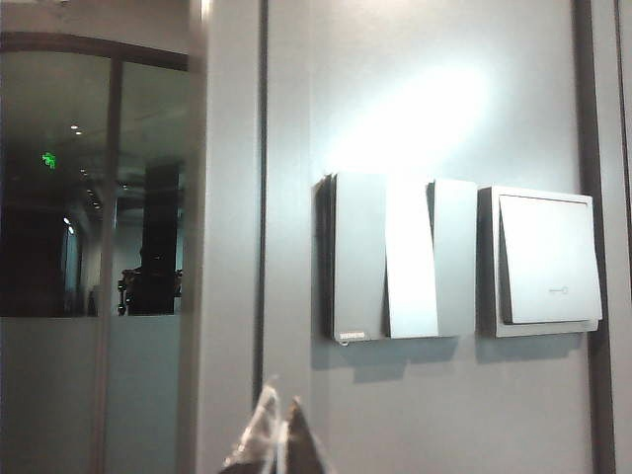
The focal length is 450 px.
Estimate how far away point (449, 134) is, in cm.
26.4
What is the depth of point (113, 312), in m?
2.355
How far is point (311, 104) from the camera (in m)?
0.228
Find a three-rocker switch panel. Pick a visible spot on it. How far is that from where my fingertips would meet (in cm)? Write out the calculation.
Where the fingertips would meet: pixel (280, 417), depth: about 9.5 cm
Three-rocker switch panel: pixel (405, 259), depth: about 23.7 cm
Ahead = object depth - fingertip depth = 23.7 - 9.5 = 14.2 cm
Right of the fingertips: about 5.2 cm
Down from the fingertips: about -2.7 cm
Total distance = sqrt(ahead^2 + right^2 + down^2) = sqrt(14.2^2 + 5.2^2 + (-2.7)^2) = 15.4 cm
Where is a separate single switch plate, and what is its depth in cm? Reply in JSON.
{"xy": [543, 261], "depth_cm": 27.4}
